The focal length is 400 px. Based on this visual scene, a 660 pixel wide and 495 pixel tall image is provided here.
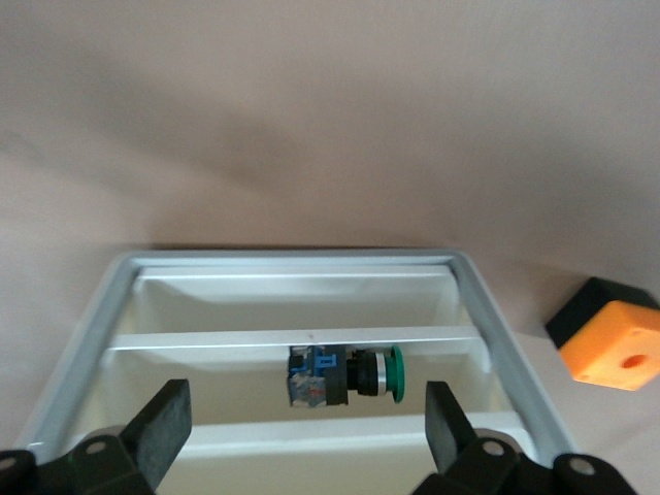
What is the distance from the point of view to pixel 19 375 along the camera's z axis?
419 mm

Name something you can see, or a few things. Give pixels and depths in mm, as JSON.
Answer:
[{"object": "green-capped button", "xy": [347, 373], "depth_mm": 262}]

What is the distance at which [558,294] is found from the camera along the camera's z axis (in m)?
0.387

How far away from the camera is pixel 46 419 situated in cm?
20.7

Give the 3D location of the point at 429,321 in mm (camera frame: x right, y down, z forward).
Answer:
(89, 64, 368)

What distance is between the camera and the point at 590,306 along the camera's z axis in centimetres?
36.9

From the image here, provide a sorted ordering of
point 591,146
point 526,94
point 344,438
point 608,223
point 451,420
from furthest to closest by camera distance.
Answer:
point 608,223 → point 591,146 → point 526,94 → point 344,438 → point 451,420

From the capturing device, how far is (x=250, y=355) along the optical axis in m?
0.270

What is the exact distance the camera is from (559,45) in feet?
0.810

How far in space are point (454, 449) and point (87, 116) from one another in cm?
28.2

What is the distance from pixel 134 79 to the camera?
24.6 cm

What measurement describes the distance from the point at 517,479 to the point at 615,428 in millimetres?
622

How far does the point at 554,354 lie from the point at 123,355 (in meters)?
0.433

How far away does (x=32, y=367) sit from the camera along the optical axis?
0.412 metres

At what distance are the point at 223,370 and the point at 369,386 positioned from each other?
3.99 inches

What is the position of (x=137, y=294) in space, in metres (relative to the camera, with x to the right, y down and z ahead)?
(-0.147, 0.032, 0.299)

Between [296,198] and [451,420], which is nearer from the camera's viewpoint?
[451,420]

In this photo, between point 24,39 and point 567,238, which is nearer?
point 24,39
